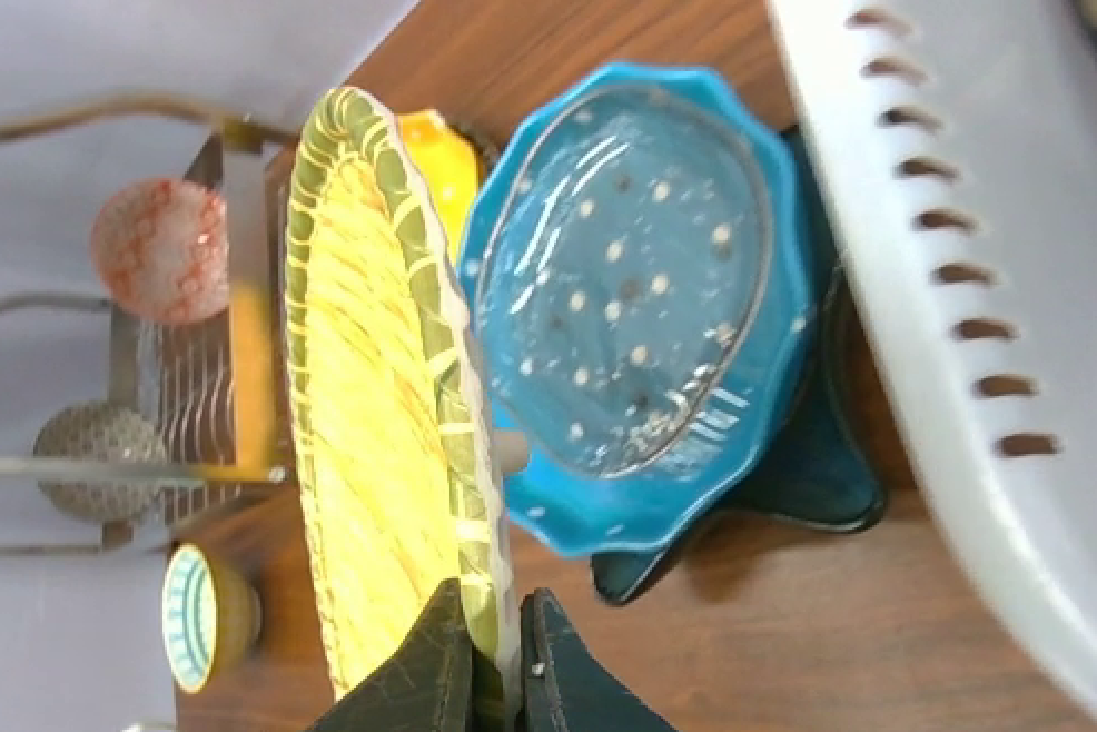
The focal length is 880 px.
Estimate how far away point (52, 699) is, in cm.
86.1
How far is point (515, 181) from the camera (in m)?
0.394
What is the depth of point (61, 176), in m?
0.759
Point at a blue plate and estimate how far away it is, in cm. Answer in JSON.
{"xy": [633, 274], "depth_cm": 35.5}
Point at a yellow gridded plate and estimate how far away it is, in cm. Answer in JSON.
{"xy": [399, 481], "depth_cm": 19.7}
